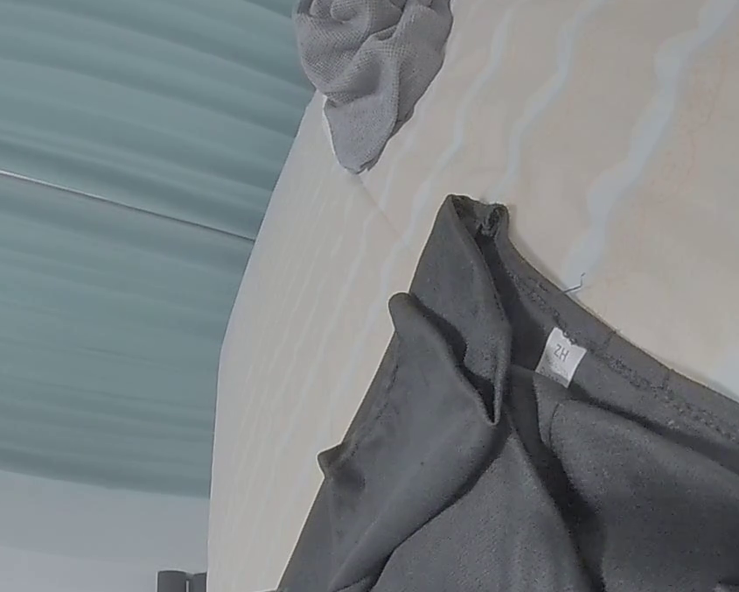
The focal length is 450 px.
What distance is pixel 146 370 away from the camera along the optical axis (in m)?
2.038

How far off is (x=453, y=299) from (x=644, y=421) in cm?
10.8

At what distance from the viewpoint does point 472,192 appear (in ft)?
0.779

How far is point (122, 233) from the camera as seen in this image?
67.18 inches

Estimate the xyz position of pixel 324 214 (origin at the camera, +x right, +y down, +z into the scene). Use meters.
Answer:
(-0.056, -0.099, 0.568)

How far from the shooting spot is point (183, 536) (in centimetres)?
226.5

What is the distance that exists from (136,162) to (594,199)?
1.754 m

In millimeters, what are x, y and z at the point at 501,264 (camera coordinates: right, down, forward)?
(55, -14, 186)

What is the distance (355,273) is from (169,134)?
1472 mm

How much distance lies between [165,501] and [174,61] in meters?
2.173

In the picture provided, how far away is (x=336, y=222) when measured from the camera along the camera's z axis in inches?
19.27

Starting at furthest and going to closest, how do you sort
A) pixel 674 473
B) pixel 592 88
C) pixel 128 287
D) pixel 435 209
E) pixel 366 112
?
pixel 128 287
pixel 366 112
pixel 435 209
pixel 592 88
pixel 674 473

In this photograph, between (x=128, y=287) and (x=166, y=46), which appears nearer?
(x=166, y=46)

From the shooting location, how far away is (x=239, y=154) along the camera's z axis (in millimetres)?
1636

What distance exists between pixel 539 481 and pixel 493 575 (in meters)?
0.037

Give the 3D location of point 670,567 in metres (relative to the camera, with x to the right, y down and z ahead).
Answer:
(0.066, 0.061, 0.075)

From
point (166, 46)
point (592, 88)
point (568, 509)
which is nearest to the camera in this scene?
point (568, 509)

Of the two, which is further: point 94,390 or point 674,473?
point 94,390

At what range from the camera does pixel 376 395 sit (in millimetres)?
255

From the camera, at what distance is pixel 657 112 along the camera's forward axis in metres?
0.133

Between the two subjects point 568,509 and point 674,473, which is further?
point 568,509

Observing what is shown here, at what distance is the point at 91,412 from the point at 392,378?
236.8 cm

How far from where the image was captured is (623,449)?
3.96 inches
